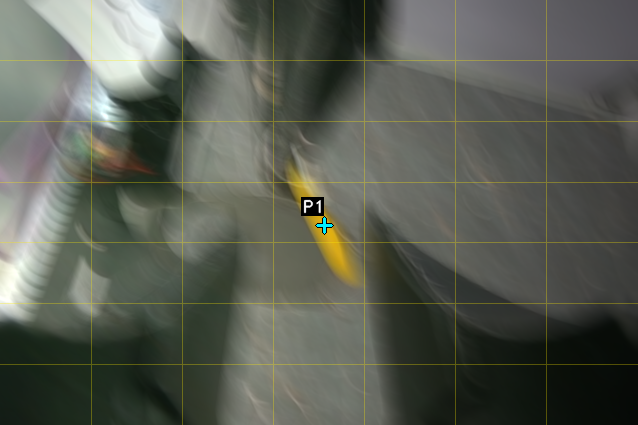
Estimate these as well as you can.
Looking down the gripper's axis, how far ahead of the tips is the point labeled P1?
1.4 cm
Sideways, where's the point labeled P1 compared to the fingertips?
0.6 cm right
